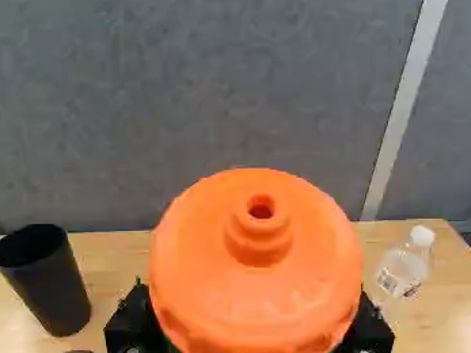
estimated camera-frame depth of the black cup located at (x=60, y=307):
46 centimetres
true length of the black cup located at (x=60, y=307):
17 centimetres
